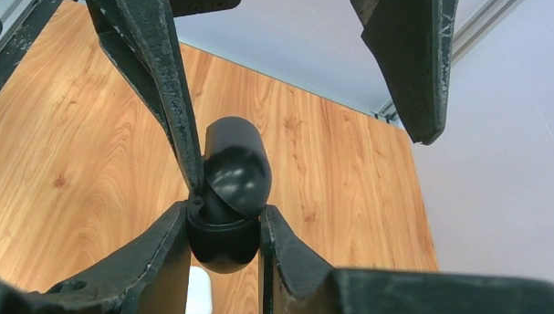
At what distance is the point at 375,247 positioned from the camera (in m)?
0.63

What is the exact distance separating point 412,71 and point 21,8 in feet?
2.14

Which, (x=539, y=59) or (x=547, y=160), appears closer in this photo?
(x=547, y=160)

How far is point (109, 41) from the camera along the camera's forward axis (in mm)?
148

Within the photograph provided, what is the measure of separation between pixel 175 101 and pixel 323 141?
62.1 cm

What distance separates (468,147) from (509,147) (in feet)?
0.24

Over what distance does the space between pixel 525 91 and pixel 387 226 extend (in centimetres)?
29.2

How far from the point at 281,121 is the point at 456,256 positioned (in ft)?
1.18

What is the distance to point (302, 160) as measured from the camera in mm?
668

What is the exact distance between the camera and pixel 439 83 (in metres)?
0.14

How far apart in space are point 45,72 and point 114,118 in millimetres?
119

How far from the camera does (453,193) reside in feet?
2.30

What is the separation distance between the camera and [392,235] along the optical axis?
0.66 meters

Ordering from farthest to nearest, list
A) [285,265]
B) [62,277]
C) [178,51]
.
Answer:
[62,277]
[178,51]
[285,265]

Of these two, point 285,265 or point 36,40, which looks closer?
point 285,265

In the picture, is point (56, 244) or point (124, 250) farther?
point (56, 244)

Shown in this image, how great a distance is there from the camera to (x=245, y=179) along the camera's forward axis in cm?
11.9

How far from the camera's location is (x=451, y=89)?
786 mm

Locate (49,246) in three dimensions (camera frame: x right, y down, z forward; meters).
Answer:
(-0.249, 0.098, 0.400)

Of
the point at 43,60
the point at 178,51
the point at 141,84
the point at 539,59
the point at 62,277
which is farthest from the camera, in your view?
the point at 539,59

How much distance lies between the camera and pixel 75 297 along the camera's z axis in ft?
0.20

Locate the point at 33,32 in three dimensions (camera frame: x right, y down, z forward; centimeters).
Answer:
(-37.4, -19.2, 56.7)

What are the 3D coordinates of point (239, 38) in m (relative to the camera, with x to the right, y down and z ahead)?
(-0.076, -0.233, 0.777)
